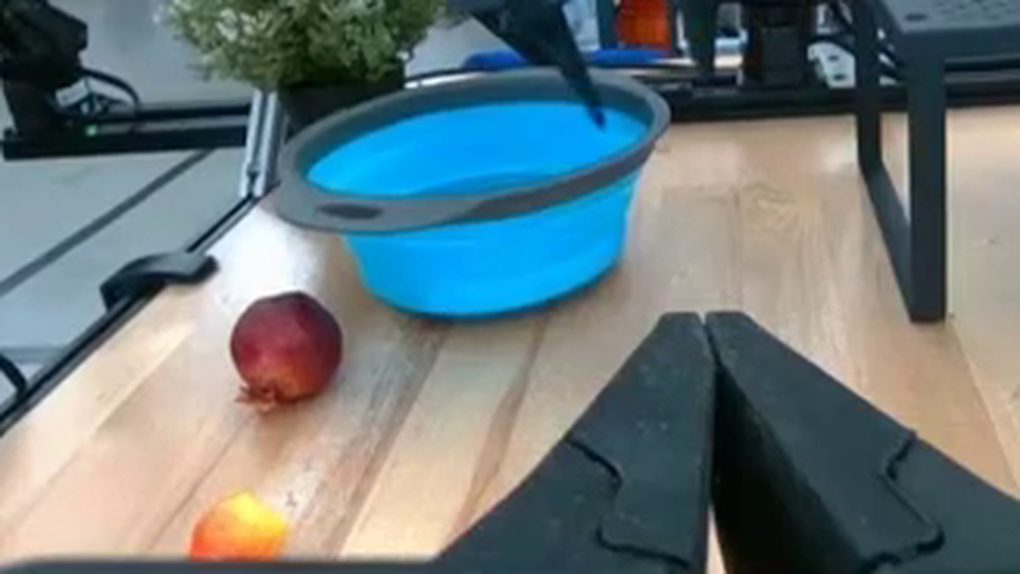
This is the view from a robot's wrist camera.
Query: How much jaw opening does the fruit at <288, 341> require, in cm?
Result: Around 4.5 cm.
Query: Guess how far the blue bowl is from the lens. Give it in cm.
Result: Around 45.4 cm.
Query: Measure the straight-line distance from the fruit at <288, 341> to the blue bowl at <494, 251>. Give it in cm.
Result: Around 9.6 cm.
